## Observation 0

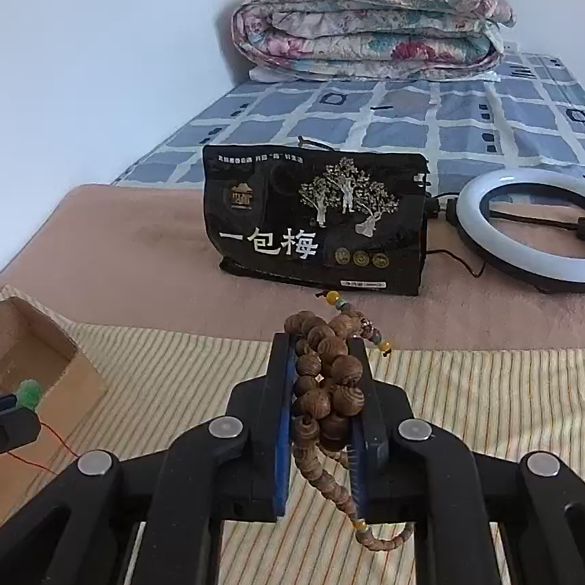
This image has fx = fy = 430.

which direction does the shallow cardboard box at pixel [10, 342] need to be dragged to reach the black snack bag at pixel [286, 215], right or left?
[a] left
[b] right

[b]

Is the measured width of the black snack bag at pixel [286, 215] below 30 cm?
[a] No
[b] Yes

[b]

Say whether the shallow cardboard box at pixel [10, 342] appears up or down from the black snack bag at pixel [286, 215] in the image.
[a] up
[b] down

[b]

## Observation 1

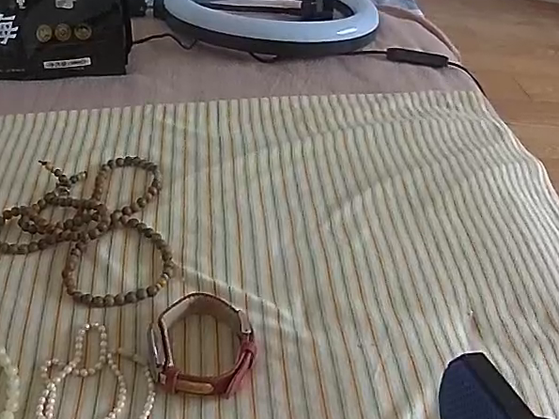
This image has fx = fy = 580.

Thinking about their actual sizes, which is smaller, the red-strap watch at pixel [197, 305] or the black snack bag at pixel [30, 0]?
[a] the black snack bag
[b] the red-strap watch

[b]

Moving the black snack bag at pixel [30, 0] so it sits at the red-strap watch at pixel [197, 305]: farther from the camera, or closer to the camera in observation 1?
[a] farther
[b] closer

[b]

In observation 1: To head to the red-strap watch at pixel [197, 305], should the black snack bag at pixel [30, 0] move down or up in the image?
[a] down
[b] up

[a]

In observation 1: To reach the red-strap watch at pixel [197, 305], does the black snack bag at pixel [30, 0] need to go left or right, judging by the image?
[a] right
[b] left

[a]

